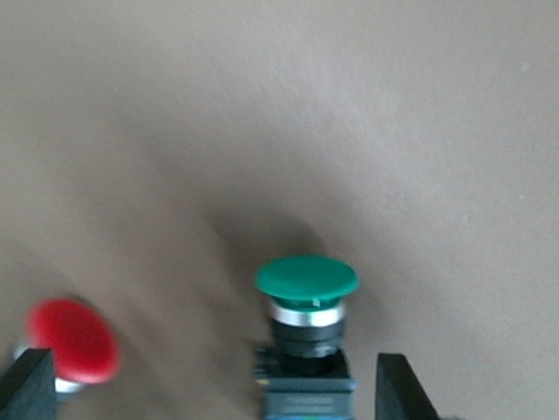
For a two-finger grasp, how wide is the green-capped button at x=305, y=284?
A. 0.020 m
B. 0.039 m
A
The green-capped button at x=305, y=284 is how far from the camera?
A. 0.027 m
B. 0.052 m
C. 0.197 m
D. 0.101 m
C
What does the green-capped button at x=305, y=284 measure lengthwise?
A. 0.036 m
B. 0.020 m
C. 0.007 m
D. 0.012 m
A
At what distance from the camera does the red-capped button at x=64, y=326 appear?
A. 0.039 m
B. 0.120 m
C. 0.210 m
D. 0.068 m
C
